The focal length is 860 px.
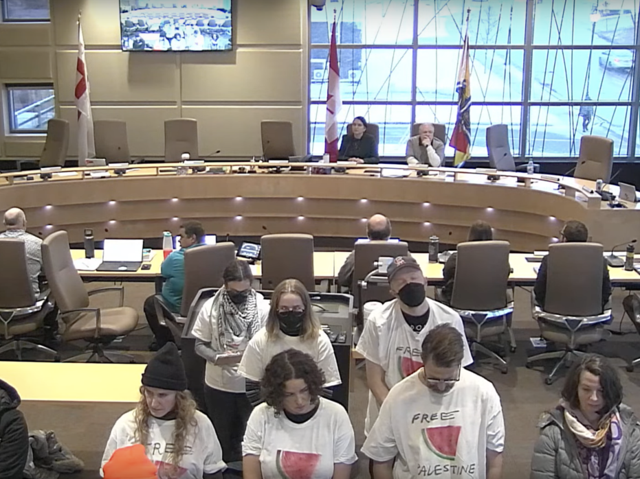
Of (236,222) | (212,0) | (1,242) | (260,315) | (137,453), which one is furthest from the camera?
(212,0)

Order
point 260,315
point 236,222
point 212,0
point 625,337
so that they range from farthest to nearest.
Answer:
point 212,0, point 236,222, point 625,337, point 260,315

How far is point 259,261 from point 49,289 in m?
1.55

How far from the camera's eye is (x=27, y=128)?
11796 millimetres

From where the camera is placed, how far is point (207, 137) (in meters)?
11.5

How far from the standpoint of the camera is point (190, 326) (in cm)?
445

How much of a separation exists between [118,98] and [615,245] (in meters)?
6.80

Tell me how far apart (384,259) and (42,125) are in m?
7.66

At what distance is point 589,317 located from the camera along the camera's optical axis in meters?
5.73

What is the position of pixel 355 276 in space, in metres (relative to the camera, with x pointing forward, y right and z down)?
(5.78, 0.24, 0.25)

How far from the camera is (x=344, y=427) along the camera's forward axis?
3153 millimetres

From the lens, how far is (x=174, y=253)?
18.5 feet

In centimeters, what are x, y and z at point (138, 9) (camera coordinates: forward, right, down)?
(1109, -235, -297)

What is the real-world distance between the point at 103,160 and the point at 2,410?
6222 millimetres

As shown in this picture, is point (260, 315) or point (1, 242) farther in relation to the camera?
point (1, 242)

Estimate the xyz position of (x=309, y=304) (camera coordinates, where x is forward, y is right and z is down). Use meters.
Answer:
(3.73, -0.05, 0.28)

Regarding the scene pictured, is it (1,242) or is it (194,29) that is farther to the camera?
(194,29)

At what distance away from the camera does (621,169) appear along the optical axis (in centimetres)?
1155

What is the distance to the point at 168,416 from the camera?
10.5 ft

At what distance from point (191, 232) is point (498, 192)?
3812mm

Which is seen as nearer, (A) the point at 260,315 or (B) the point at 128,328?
(A) the point at 260,315

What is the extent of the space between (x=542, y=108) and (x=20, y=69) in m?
7.02

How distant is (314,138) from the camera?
470 inches
